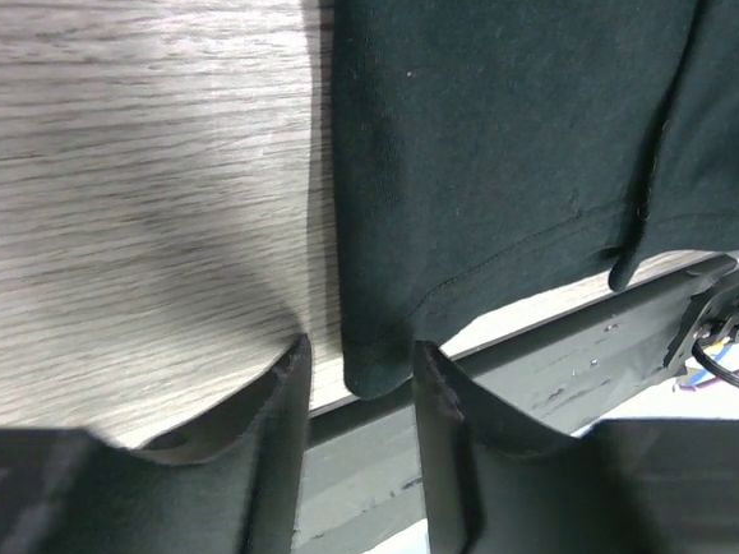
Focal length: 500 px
(1) The surface at column 304, row 423 is how far from the camera? A rough figure will do.
Solution: 5 in
(2) Pick the farther one: the surface at column 61, row 44 or the surface at column 310, row 199.
Solution: The surface at column 310, row 199
(3) How far away does the surface at column 175, row 97 sit from the point where this was shot? A rough figure will do.
Solution: 4 in
(4) the surface at column 678, row 360 or the surface at column 673, row 104 nearer to camera
Solution: The surface at column 673, row 104
(5) Report the depth value at the surface at column 452, row 300. A rough figure will do.
Solution: 7 in
(6) Could you tell me how far apart the surface at column 61, row 44 and the surface at column 673, row 104 really are? A rough figure will do.
Solution: 7 in
(7) What distance is there between the surface at column 452, row 300 and the surface at column 678, row 360? A rough figure will do.
Solution: 11 in
